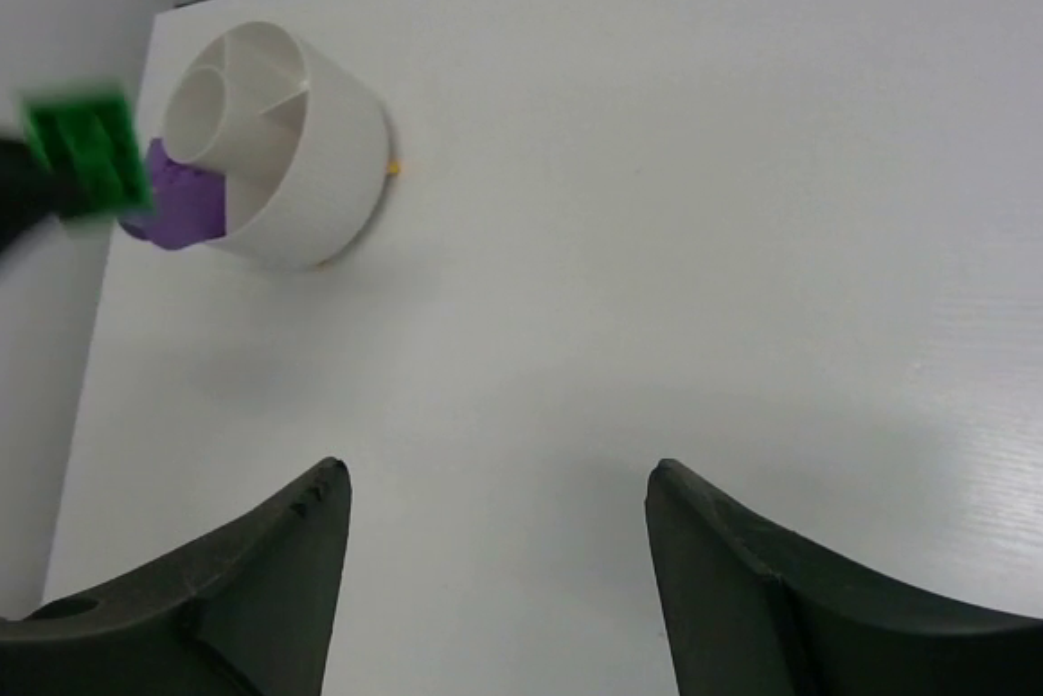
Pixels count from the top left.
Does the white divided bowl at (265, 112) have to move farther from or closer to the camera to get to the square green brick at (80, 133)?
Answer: Closer.
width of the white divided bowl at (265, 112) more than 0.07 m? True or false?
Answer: True.
